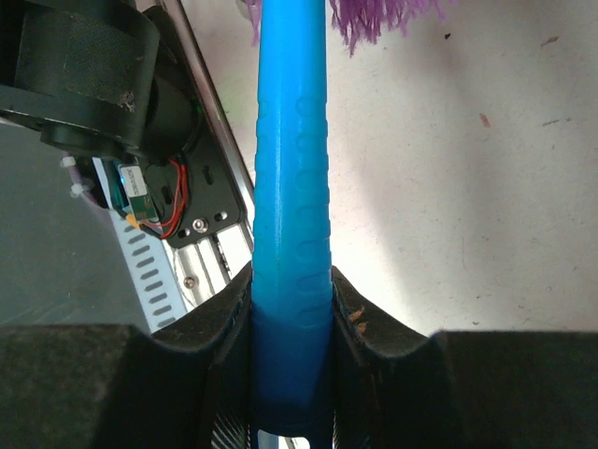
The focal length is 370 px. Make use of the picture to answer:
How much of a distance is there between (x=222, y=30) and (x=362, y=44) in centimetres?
11.7

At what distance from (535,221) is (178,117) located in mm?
266

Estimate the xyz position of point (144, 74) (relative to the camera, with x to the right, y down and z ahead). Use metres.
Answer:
(-0.084, -0.084, 0.201)

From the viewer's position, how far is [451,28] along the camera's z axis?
0.27 metres

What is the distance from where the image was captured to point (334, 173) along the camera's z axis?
0.936 ft

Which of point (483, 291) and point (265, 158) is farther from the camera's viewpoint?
point (483, 291)

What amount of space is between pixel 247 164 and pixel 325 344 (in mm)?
224

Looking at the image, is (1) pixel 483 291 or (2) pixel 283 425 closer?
(2) pixel 283 425

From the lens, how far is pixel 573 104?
25.0cm

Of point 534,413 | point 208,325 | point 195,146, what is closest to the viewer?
point 534,413

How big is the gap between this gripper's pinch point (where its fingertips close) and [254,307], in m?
0.05

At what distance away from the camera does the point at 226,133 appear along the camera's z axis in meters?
0.30

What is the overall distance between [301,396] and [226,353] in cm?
3.7

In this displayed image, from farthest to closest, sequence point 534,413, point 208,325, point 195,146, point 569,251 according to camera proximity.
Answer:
point 195,146 → point 569,251 → point 208,325 → point 534,413

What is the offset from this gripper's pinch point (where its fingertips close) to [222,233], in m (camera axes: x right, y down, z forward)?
(-0.060, -0.013, 0.155)

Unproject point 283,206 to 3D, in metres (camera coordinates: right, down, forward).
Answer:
(-0.004, -0.006, 0.097)

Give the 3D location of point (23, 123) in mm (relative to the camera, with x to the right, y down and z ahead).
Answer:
(-144, -55, 193)

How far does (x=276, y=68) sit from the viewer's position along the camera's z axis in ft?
0.32

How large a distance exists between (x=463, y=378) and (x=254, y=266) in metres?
0.08

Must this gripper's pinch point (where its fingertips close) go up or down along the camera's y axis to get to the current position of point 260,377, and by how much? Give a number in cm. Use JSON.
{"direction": "down", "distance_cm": 2.2}

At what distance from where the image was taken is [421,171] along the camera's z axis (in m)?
0.27

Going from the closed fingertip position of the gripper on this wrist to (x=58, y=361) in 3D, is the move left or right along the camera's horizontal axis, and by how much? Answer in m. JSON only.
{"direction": "left", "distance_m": 0.020}

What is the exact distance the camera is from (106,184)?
1.076ft

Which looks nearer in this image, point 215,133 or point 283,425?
point 283,425

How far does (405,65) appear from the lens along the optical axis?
27.4 cm

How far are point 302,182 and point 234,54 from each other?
251 millimetres

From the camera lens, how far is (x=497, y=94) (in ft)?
0.85
